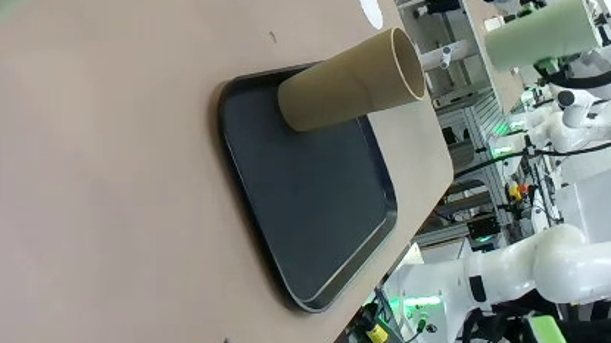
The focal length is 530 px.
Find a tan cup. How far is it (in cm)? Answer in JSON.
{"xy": [377, 75], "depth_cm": 55.0}
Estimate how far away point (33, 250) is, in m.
0.285
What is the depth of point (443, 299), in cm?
102.9
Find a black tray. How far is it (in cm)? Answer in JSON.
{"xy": [318, 190], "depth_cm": 64.3}
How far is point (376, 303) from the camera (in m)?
0.925
